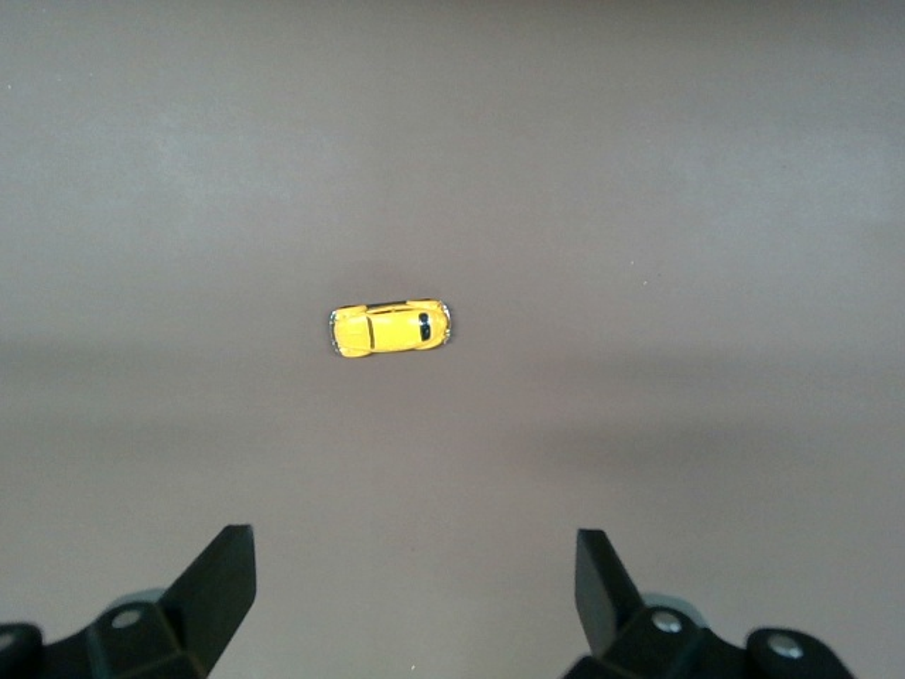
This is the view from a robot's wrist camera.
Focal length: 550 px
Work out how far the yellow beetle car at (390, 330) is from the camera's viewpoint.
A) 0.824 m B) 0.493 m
B)
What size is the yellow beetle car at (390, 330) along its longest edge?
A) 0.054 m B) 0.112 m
B)
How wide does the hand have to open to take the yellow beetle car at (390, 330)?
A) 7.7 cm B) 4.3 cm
B)
